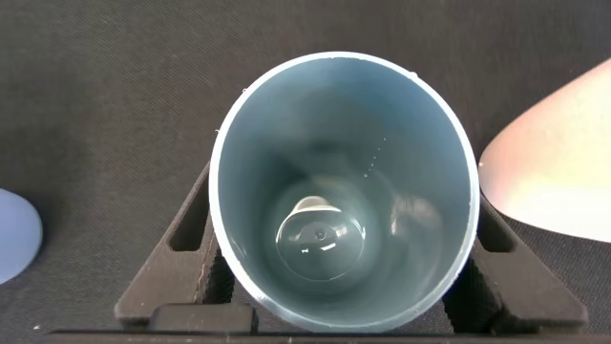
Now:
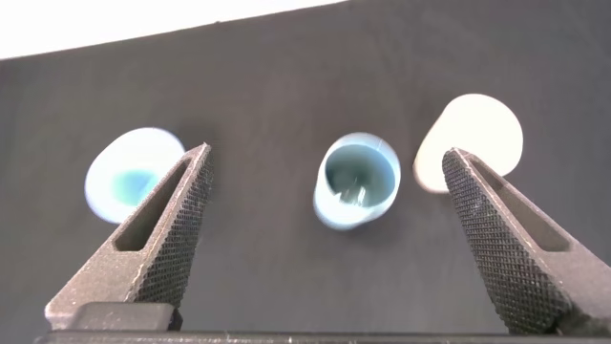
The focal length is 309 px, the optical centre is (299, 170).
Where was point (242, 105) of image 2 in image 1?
[134, 39]
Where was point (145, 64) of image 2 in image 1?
out of view
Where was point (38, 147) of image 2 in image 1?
out of view
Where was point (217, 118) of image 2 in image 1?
[82, 65]
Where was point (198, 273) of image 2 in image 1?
out of view
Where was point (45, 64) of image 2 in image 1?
out of view
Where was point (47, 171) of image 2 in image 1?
out of view
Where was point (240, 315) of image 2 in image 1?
out of view
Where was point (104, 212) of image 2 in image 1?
out of view
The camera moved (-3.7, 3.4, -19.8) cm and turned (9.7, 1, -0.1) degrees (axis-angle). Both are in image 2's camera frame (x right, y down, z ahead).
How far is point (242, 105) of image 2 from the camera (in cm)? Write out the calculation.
Match in image 1: (134, 39)
Lens distortion: small
Without the rotation = (134, 39) rotated by (-9.7, -1, 0.1) degrees = (136, 96)
Parallax in x = 136 - 242 = -106 px
Pixels from centre = 136 - 299 = -163 px
Depth = (focal length × move right - pixels from centre × move ahead) / parallax = (309 × (-3.7) - (-163) × (-19.8)) / (-106) = (-1143.3 - 3227.4) / (-106) = -4370.7 / (-106) = 41.2 cm
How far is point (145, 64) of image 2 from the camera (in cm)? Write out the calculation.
Match in image 1: out of view, so can't triangulate
Estimated depth ≈ 43.4 cm
